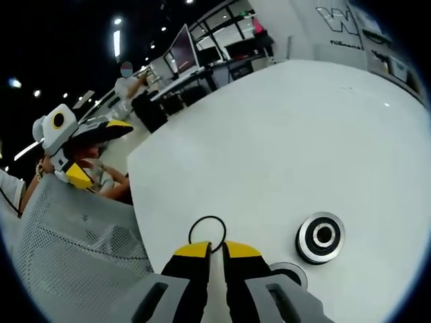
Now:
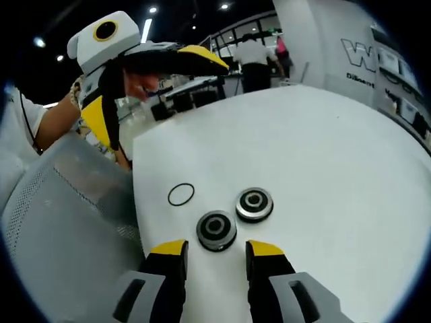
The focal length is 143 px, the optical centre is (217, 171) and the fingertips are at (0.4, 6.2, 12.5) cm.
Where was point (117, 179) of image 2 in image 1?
[117, 218]
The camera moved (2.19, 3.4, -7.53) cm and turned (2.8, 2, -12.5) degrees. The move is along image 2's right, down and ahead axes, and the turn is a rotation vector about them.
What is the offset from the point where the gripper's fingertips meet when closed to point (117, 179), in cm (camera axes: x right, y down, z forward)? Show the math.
Match in image 1: (117, 218)
Lens distortion: too large to triangulate
Depth by eye ~ 24.9 cm
Right of the camera ~ -21.2 cm
Down from the camera ~ 1.7 cm
From the fingertips = (right, down, depth) - fingertips = (-21.2, 1.7, 24.9) - (0.4, 6.2, 12.5) = (-21.6, -4.5, 12.4) cm
Between the fingers? no
